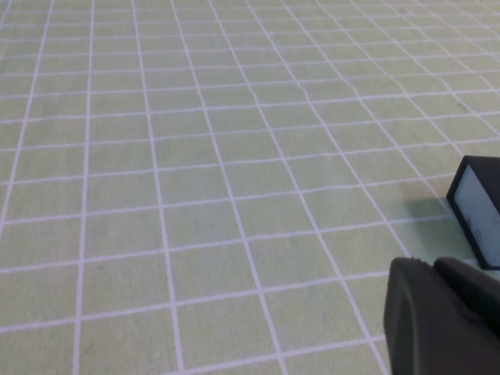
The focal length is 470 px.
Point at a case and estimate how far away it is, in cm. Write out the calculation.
Pixel: (478, 212)
Endpoints: (473, 156), (473, 251)
Span in pixels = 251 − 156 = 95 px
Actual span ≈ 6.0 cm
Depth = focal length × actual span / span in pixels = 470 × 6.0 / 95 = 29.7 cm
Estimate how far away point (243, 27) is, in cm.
53.2
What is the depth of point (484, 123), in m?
0.400
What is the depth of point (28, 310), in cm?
24.0
